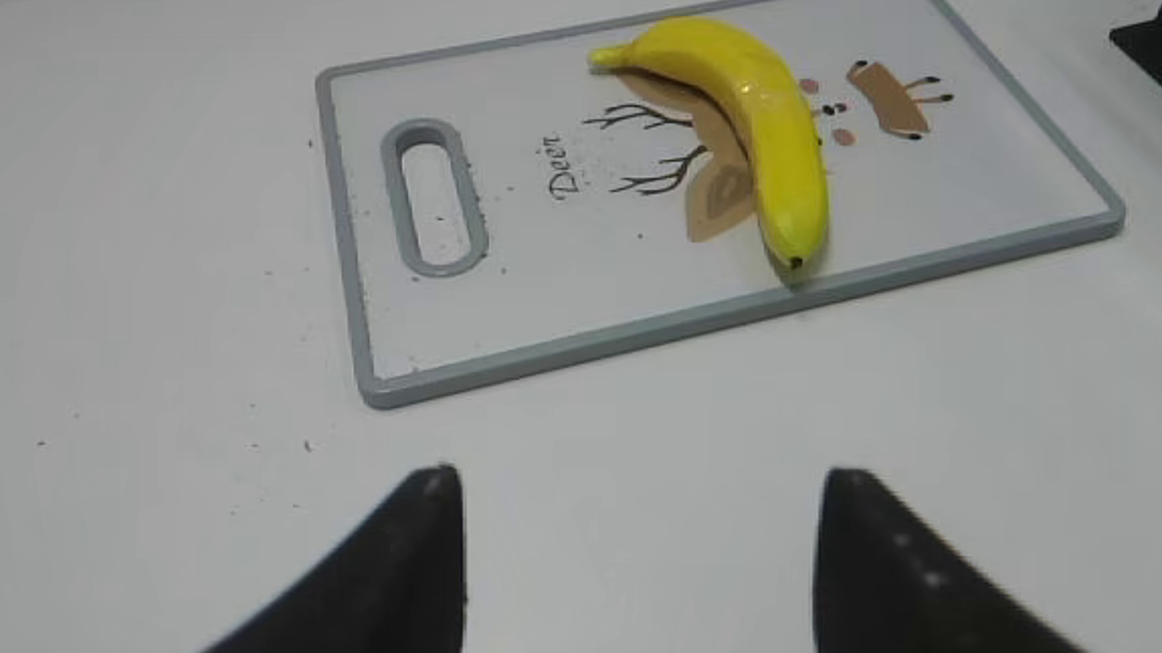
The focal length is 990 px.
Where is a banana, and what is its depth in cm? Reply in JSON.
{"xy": [712, 55], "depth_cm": 50.7}
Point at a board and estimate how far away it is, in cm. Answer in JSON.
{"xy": [542, 215], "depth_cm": 47.6}
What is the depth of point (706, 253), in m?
0.460
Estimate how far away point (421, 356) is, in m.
0.421
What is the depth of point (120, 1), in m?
0.593
